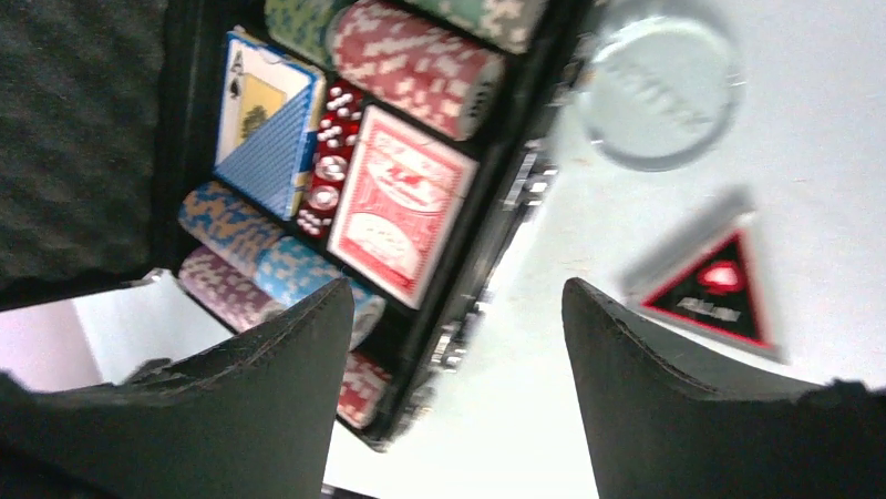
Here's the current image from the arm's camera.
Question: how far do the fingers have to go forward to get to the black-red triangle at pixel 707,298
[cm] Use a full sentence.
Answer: The black-red triangle at pixel 707,298 lies ahead of the gripper tips, along the gripper axis, by 3.1 centimeters.

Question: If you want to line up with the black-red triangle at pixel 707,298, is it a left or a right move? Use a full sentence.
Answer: In the photo, the black-red triangle at pixel 707,298 is found to the right of the gripper.

